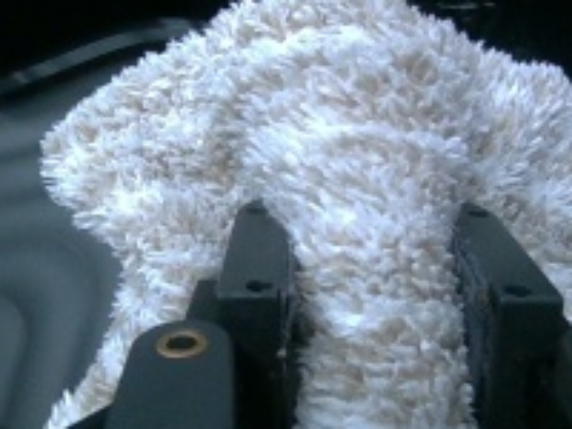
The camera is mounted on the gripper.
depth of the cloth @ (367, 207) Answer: Roughly 10.0 centimetres from the viewpoint.
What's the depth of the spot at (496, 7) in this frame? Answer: Estimated at 171.1 centimetres.
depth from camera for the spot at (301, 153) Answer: About 10.9 centimetres.
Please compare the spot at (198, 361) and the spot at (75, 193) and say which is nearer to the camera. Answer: The spot at (198, 361).
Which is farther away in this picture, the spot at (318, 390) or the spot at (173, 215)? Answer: It would be the spot at (173, 215).
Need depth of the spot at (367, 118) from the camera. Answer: Estimated at 11.3 centimetres.
